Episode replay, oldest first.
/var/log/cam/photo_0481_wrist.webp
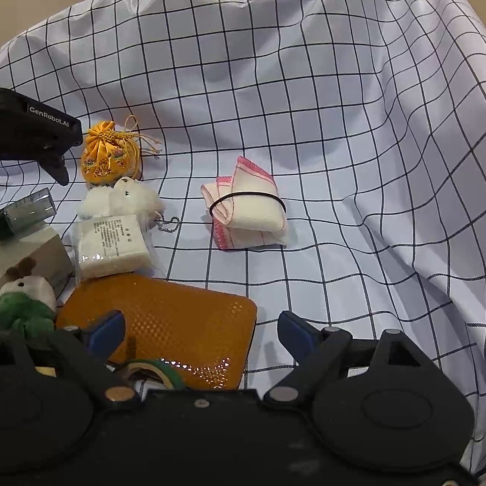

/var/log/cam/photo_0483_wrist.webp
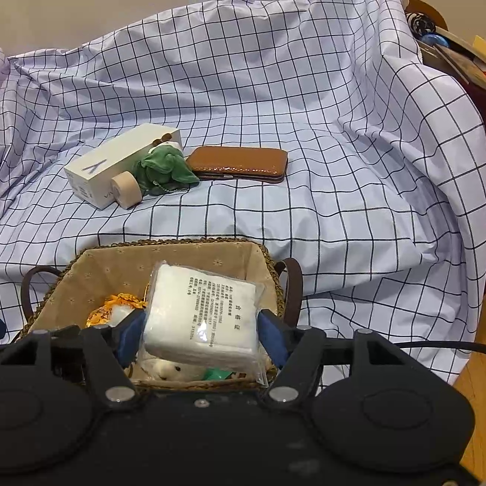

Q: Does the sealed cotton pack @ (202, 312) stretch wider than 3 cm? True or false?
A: true
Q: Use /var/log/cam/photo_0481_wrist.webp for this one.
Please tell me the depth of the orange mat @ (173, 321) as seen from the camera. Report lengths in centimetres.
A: It's about 19.1 cm away.
